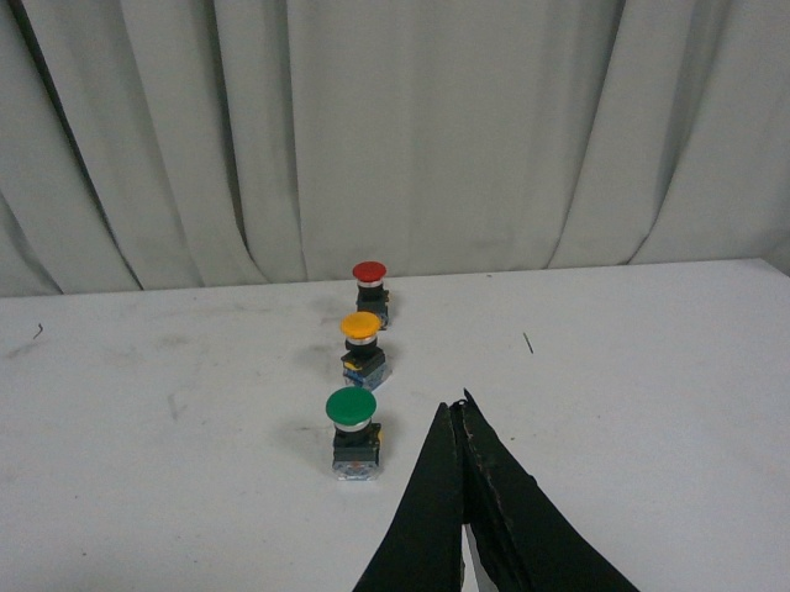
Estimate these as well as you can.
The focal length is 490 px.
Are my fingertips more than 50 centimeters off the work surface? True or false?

false

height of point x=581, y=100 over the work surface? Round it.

~23 centimeters

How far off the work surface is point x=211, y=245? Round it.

~7 centimeters

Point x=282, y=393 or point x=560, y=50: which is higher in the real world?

point x=560, y=50

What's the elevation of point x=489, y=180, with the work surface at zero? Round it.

~14 centimeters

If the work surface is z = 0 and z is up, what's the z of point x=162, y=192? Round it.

~14 centimeters

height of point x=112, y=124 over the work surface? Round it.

~23 centimeters

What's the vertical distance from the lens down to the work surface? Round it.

~34 centimeters

